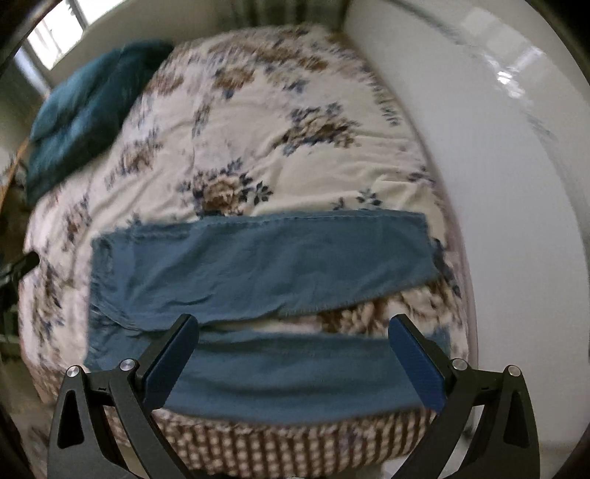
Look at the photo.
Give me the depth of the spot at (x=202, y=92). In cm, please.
41.4
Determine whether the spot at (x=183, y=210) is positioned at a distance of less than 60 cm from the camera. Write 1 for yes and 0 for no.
1
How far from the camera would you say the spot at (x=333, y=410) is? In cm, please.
23.4
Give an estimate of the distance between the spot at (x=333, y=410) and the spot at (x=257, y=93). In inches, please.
22.9
